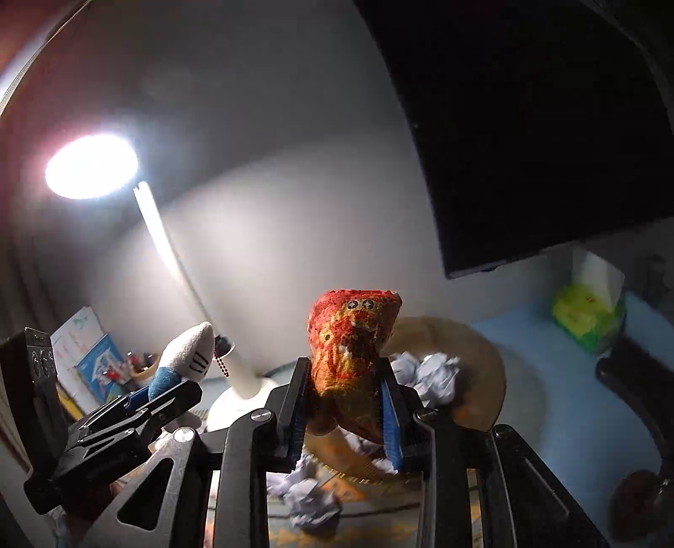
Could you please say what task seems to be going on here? The gripper seems to be picking up or moving a small, soft-looking patterned object.
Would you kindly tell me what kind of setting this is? A lamp-lit indoor desk area
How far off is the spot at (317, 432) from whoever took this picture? The camera is 0.101 metres from the spot at (317, 432).
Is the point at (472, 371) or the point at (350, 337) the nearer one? Should be the point at (350, 337).
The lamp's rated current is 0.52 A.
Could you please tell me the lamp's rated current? The lamp's rated current is 0.52 A.
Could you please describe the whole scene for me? A black gripper holds a soft-looking red and yellow patterned object in front of a round brown container, with crumpled pale paper or cloth nearby. A bright white lamp lights the wall on the left, beside some pens and papers. A large dark screen hangs at the upper right, above a light blue surface with a green and white tissue pack.
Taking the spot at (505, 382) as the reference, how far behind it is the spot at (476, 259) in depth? Around 0.055 metres deeper.
